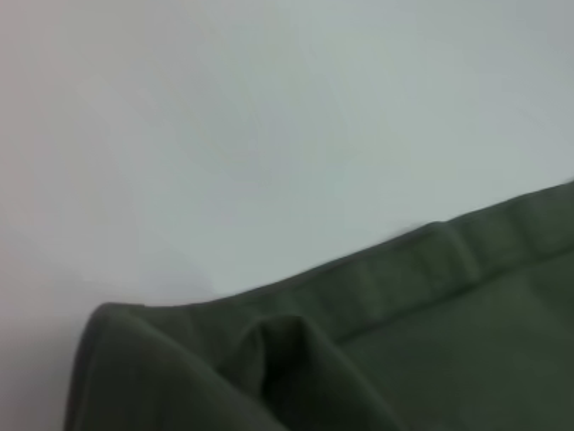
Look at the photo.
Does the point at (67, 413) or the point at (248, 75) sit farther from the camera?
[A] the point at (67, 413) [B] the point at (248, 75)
B
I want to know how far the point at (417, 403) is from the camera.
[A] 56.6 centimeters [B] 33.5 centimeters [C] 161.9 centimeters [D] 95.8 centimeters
B
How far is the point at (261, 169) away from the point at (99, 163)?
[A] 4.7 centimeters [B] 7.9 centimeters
B
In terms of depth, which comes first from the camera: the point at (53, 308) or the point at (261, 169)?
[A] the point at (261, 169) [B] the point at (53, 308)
B
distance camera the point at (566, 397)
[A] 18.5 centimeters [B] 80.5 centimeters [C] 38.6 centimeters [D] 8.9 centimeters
C
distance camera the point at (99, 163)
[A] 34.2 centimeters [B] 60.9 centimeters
A
